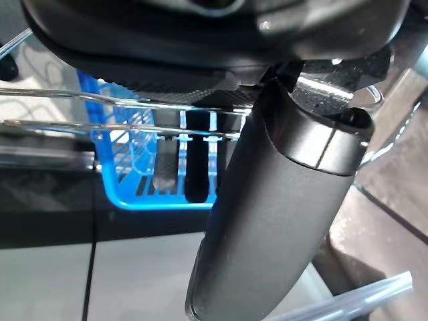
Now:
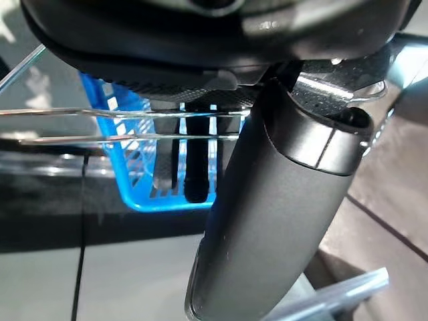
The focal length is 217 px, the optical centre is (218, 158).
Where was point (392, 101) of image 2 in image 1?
[420, 93]
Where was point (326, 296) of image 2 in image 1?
[345, 302]
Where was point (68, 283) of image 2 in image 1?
[80, 279]
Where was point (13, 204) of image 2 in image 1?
[25, 200]
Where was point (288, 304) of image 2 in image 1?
[304, 309]
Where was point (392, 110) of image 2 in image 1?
[419, 103]
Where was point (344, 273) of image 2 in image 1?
[360, 274]
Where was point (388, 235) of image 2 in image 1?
[410, 236]
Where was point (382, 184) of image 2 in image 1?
[405, 183]
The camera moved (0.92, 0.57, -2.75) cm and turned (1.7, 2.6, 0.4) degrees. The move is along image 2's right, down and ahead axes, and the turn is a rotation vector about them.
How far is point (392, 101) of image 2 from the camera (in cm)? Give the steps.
In image 1: (420, 93)
Lens distortion: small
With the camera's turn undone = (420, 93) rotated by (-1.7, -2.6, -0.4) degrees = (400, 101)
Disparity in x = 400 - 392 = 8 px, too small to triangulate
Estimated depth: about 78.6 cm
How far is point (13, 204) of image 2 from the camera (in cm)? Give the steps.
In image 1: (25, 200)
Lens distortion: small
With the camera's turn undone = (25, 200) rotated by (-1.7, -2.6, -0.4) degrees = (6, 210)
Disparity in x = 6 - 13 = -7 px, too small to triangulate
Estimated depth: about 53.1 cm
